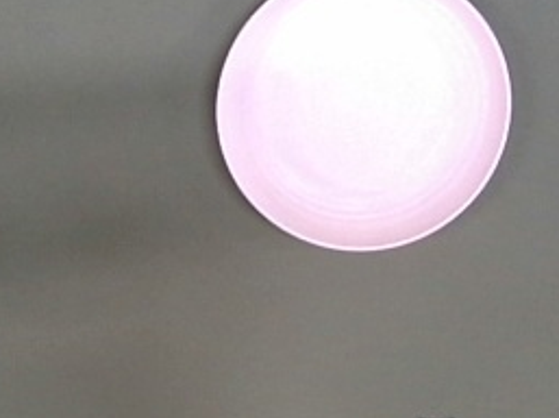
Question: In this picture, how far from the camera is the spot at 127,55 in inches?
Answer: 22.5

Question: Checking: how far is the spot at 262,162 from my camera right now in inches?
Answer: 23.2

Question: If I'm looking through this camera, how far away is the spot at 172,392 in inches?
Answer: 25.7

Question: Find out if the pink plate located at 362,107 is farther than 10 in from the camera
Answer: Yes.

Question: How much is the distance from the spot at 255,240 to the pink plate located at 362,107 in inches?
Answer: 4.9

Question: What distance is the spot at 331,364 from the camera at in inches?
Answer: 25.6

Question: What's the depth to the spot at 105,273 in inches?
Answer: 24.4

